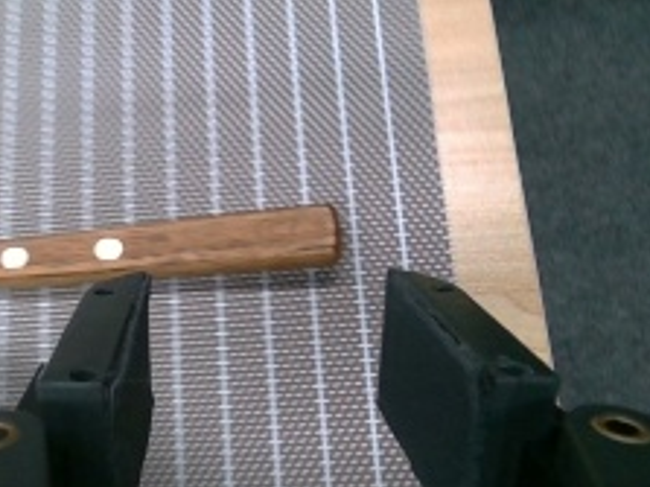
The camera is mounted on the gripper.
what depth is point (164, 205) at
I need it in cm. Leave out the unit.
18.1

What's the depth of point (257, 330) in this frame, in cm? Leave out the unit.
17.2

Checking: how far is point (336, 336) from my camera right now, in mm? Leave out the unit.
172

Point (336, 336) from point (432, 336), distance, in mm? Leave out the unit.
90

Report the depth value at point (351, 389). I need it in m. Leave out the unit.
0.169

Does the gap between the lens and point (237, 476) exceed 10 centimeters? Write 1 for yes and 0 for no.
1

